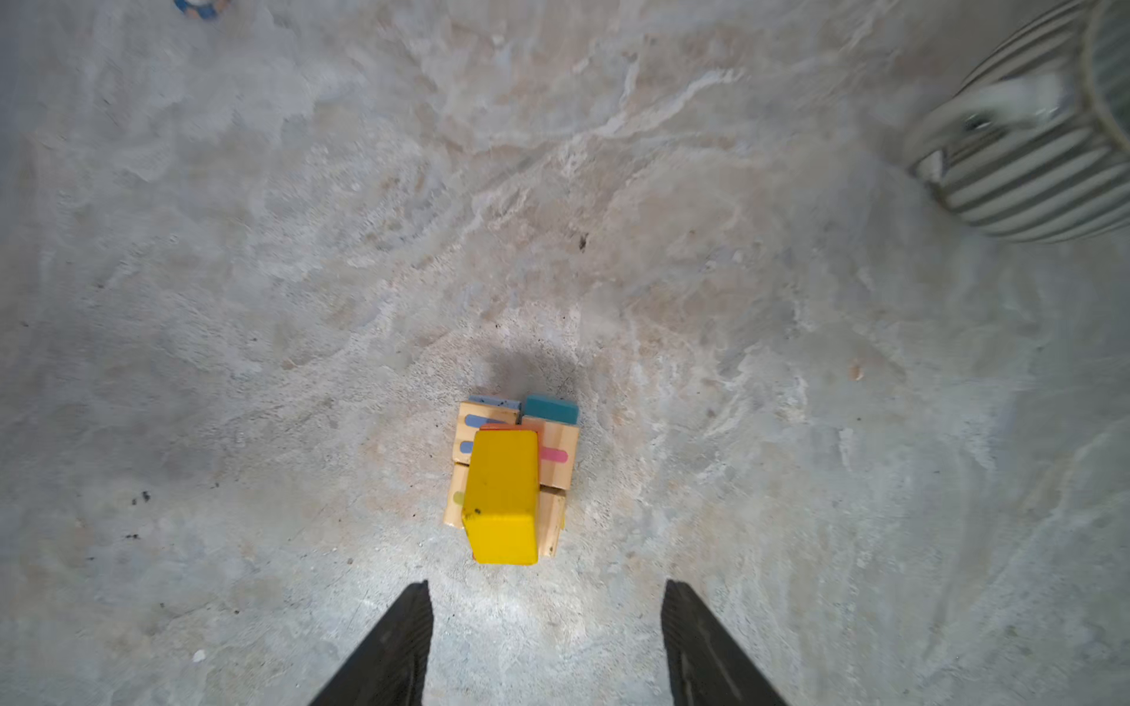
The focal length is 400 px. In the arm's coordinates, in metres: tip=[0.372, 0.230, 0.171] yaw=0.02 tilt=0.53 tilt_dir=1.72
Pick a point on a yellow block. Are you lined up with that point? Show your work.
Yellow block: at (500, 498)
Going straight down, the gripper lands at: (556, 499)
Gap right in the picture ≈ -0.022 m
Gap up in the picture ≈ 0.008 m
Picture right, in the arm's axes = (cos(yaw), sin(yaw)) = (cos(0.02), sin(0.02)) = (1.000, 0.020)
Picture up, in the arm's axes = (-sin(yaw), cos(yaw)) = (-0.020, 1.000)
Move = gap right * picture right + gap up * picture up = -0.022 * (1.000, 0.020) + 0.008 * (-0.020, 1.000) = (-0.022, 0.008) m
New position = tip + move = (0.372, 0.230) + (-0.022, 0.008) = (0.350, 0.238) m
Length of the move = sqrt((-0.022)^2 + 0.008^2) = 0.023 m
Lined up (within 0.02 m)? 0.023 >= 0.02, so no
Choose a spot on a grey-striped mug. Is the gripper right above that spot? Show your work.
Grey-striped mug: at (1018, 153)
Going straight down, the gripper lands at: (556, 499)
Gap right in the picture ≈ 0.209 m
Gap up in the picture ≈ 0.150 m
Picture right, in the arm's axes = (cos(yaw), sin(yaw)) = (cos(0.02), sin(0.02)) = (1.000, 0.020)
Picture up, in the arm's axes = (-sin(yaw), cos(yaw)) = (-0.020, 1.000)
Move = gap right * picture right + gap up * picture up = 0.209 * (1.000, 0.020) + 0.150 * (-0.020, 1.000) = (0.206, 0.154) m
New position = tip + move = (0.372, 0.230) + (0.206, 0.154) = (0.578, 0.384) m
Length of the move = sqrt(0.206^2 + 0.154^2) = 0.257 m
Lined up (within 0.02 m)? 0.257 >= 0.02, so no
